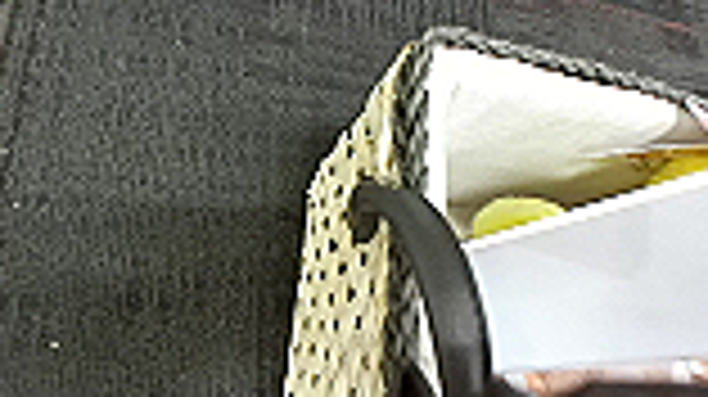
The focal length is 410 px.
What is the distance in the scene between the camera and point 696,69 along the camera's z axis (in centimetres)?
55.5

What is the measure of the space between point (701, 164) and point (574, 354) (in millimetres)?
142

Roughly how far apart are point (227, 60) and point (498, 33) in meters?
0.293

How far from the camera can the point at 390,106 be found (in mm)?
169

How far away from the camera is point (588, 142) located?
0.229m

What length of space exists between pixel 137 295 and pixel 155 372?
49mm

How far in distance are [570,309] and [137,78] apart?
313 mm

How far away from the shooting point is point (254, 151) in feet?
1.022

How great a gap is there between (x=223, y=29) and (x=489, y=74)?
9.43 inches

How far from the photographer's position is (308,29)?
36.3 cm

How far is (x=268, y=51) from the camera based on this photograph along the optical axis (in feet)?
1.122

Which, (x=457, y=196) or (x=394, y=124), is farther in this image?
(x=457, y=196)

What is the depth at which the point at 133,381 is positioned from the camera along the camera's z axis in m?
0.242

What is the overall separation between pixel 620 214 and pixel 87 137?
0.313 m

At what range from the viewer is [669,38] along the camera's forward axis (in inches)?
21.80

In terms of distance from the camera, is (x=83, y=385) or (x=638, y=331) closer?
(x=638, y=331)

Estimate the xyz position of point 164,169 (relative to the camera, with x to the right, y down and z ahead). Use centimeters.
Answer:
(-13.3, -2.1, 28.6)

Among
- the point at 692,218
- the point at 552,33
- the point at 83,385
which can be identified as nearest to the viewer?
the point at 692,218

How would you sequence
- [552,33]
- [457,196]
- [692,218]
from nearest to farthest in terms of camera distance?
[692,218]
[457,196]
[552,33]

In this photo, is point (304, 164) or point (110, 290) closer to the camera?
point (110, 290)

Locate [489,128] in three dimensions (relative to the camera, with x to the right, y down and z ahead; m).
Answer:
(0.074, -0.038, 0.222)

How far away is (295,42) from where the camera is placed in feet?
1.160

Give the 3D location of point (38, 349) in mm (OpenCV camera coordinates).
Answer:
(-184, 88, 232)
